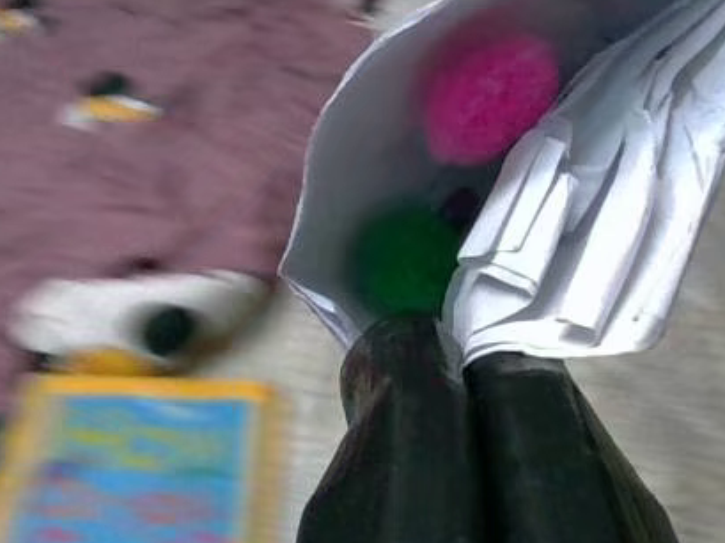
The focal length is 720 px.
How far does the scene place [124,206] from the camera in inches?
25.27

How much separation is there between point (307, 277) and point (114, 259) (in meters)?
0.508

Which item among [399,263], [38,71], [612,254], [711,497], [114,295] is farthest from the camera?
[38,71]

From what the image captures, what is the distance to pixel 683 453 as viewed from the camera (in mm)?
437

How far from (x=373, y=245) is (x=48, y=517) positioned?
1.295 feet

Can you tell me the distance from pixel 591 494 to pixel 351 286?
56 mm

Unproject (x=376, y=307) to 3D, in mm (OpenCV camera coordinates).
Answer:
(2, 6, 109)

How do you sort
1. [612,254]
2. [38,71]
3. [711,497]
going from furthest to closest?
1. [38,71]
2. [711,497]
3. [612,254]

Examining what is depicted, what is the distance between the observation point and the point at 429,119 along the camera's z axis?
0.319ft

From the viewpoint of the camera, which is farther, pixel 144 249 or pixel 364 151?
pixel 144 249

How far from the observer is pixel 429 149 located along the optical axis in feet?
0.329

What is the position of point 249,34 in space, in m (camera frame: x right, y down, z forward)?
(-0.134, -0.281, 0.894)

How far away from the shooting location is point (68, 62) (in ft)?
2.938

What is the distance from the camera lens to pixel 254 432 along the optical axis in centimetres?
47.0

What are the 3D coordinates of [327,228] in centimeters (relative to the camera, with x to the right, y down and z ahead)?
(-0.5, -0.6, 10.3)

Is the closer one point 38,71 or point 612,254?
point 612,254

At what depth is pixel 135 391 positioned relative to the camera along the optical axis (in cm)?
49.2

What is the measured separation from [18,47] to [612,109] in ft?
3.246

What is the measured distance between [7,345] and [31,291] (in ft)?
0.186

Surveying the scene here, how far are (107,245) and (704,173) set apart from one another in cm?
56.3

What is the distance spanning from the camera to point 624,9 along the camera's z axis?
0.097 metres

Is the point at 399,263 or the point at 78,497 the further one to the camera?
the point at 78,497

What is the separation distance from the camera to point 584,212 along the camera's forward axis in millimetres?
92
